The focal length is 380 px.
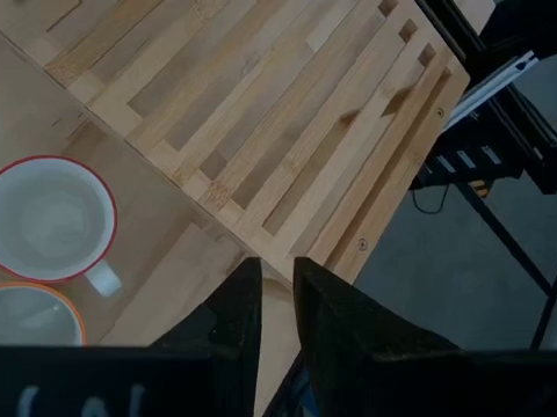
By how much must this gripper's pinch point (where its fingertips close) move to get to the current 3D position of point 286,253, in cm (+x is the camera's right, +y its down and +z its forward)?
(0.4, 0.9, 14.0)

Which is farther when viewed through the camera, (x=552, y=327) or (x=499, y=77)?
(x=552, y=327)

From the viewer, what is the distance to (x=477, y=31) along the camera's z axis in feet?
2.004

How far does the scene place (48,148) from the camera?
325 mm

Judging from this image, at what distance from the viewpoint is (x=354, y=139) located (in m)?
0.283

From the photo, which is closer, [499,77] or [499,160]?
[499,77]

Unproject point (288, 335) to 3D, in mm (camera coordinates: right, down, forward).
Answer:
(11, 147, 436)

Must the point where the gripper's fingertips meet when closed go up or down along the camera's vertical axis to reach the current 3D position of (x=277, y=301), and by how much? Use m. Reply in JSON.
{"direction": "down", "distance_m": 0.087}

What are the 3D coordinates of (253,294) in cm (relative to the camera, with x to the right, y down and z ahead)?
(-0.5, 1.9, 8.0)

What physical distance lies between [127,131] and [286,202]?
110 millimetres

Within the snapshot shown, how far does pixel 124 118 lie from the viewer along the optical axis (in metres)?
0.204

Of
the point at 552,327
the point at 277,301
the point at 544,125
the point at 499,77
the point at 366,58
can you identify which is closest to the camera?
the point at 366,58

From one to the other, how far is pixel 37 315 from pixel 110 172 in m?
0.144

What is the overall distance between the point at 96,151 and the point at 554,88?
2486 mm

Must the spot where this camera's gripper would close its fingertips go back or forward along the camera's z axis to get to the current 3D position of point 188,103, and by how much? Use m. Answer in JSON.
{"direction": "forward", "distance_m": 0.114}

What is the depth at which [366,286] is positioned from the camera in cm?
151.7

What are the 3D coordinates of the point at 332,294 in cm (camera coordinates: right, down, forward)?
(1.1, 1.8, 8.0)

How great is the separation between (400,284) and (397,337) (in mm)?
1643

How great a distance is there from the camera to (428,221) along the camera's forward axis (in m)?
1.704

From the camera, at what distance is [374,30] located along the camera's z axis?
0.991 feet

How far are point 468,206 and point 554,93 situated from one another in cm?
88.4

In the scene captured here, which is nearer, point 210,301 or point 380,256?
point 210,301

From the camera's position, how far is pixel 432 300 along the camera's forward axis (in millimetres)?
1687

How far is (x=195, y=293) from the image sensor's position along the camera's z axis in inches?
15.11

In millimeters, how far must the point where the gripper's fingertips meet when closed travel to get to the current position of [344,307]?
37

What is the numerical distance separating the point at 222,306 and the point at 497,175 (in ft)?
2.487

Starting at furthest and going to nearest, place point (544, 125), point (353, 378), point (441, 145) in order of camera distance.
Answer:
point (441, 145) → point (544, 125) → point (353, 378)
